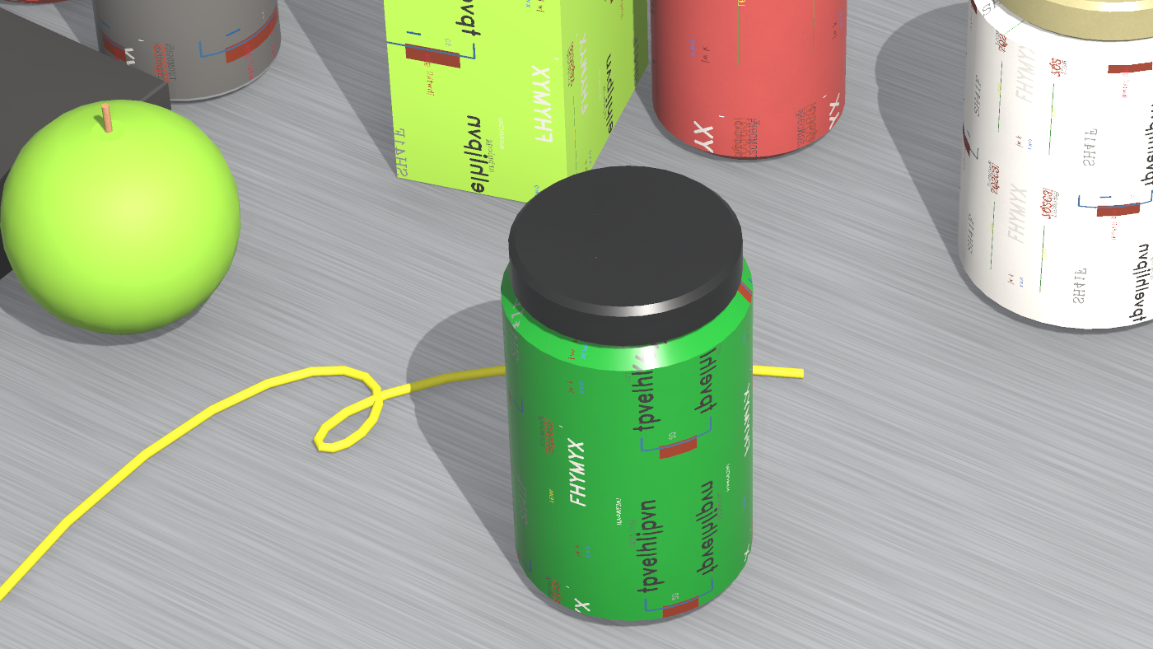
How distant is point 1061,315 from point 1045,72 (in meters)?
0.10

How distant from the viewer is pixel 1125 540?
1.18 m

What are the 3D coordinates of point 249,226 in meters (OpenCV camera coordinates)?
(-0.112, -0.034, 1.310)

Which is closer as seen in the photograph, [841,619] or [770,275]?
[841,619]

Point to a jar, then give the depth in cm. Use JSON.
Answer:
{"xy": [629, 392], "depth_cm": 109.2}

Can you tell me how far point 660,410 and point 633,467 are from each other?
0.075 ft

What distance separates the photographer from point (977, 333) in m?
1.26

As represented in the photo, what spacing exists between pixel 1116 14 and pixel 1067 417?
0.14 meters

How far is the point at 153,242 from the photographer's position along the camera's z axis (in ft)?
4.01

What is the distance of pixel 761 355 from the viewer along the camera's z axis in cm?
125.2

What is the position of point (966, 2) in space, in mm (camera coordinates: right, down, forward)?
(143, -118, 1396)

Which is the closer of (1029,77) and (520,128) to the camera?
(1029,77)

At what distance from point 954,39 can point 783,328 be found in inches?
6.73

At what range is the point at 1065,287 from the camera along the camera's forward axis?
1.24m

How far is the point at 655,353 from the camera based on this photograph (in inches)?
42.80

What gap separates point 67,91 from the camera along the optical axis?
1325mm

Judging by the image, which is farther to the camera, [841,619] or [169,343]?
[169,343]

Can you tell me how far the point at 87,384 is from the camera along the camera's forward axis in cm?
125.1
